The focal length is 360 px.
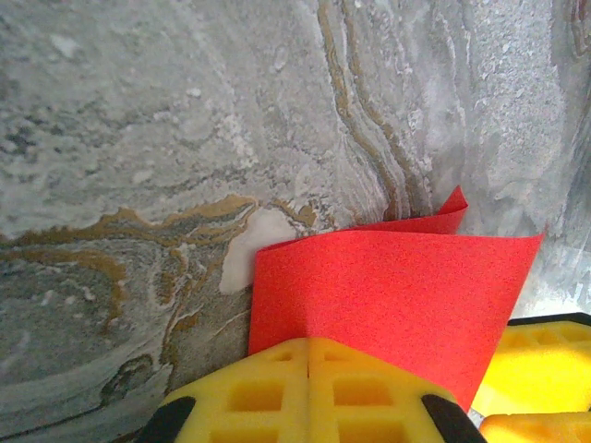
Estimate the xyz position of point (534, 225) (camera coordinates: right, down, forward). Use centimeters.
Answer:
(12.2, 0.2, 18.7)

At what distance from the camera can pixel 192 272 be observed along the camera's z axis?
66 millimetres

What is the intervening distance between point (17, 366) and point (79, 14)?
0.163 feet

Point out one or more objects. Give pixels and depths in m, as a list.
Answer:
- red sheet [388, 287]: 0.103 m

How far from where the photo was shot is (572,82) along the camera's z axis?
0.526 ft

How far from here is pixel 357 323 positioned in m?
0.10

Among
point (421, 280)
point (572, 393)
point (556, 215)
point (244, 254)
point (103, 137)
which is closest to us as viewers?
point (103, 137)

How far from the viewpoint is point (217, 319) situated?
0.07 metres

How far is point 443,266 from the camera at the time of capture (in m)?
0.11

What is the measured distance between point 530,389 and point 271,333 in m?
0.12

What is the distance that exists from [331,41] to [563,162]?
17.5 cm

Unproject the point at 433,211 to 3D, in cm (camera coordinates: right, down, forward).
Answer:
(4.3, -0.3, 11.6)

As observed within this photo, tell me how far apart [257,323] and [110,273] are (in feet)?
0.11

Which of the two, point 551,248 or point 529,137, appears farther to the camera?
point 551,248

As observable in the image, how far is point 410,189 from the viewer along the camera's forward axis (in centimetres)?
10.4

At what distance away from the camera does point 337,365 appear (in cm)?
7.4

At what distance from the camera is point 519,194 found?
160 mm

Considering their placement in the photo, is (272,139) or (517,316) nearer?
(272,139)
